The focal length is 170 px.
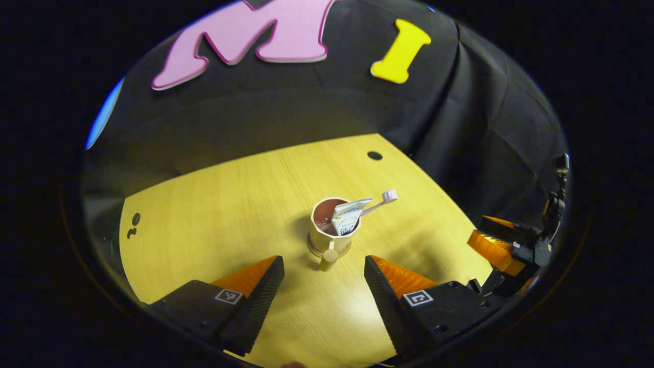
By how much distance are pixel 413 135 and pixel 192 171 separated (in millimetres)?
835

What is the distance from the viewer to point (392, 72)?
0.29 m

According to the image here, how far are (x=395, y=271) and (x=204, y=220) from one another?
0.36m

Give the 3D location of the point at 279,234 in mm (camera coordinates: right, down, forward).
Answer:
(-89, 102, 290)

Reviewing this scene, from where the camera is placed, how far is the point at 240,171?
383 mm

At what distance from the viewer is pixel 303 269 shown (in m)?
0.25

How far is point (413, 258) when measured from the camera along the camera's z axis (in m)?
0.28

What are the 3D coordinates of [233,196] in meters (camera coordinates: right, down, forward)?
(-0.213, 0.023, 0.331)

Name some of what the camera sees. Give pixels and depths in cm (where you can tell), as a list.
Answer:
- toothpaste tube (346,216)
- toothbrush (391,196): 17.6 cm
- cup (332,232)
- wooden desktop (214,214): 28.9 cm
- round coaster (312,248): 27.9 cm

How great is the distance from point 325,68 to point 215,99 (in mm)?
228

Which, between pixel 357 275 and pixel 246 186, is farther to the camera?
pixel 246 186

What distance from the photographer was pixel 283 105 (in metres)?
0.30

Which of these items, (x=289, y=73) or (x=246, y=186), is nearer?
(x=289, y=73)

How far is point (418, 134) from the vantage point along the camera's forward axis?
62.2 centimetres

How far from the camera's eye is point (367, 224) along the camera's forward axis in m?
0.33

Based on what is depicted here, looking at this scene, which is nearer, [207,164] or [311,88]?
[311,88]

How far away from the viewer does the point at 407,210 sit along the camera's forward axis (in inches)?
14.45

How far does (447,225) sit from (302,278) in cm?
38.8
